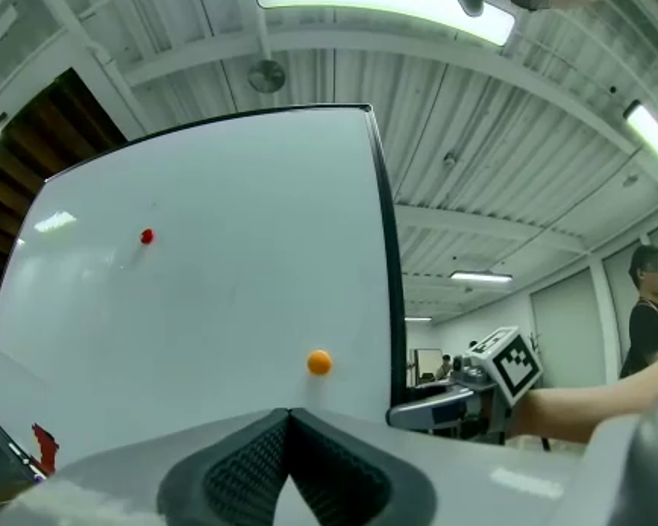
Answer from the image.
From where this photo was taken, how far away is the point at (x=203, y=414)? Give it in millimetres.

Roughly 217 mm.

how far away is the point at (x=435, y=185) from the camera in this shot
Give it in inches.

That's 90.8 in.

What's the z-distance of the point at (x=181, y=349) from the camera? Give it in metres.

Depth: 0.247 m.

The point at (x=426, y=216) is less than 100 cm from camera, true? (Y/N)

N

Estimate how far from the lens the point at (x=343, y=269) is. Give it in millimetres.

309 mm from the camera.

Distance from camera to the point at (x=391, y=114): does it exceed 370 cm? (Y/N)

N

